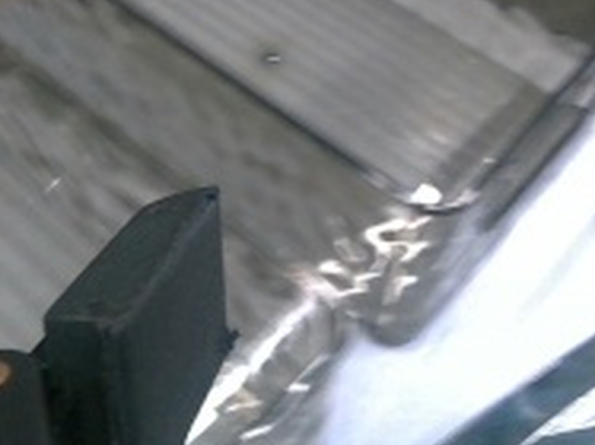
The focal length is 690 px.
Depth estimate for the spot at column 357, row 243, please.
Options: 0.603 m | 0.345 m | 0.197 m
0.197 m
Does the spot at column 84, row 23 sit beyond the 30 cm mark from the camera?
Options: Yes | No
No
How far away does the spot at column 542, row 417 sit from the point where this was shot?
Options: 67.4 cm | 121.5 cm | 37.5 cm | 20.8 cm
20.8 cm
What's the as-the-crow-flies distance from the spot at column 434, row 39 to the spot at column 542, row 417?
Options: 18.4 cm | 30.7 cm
18.4 cm
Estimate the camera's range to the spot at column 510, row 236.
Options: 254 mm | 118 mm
254 mm
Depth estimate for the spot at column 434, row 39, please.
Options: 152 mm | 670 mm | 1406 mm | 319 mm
319 mm
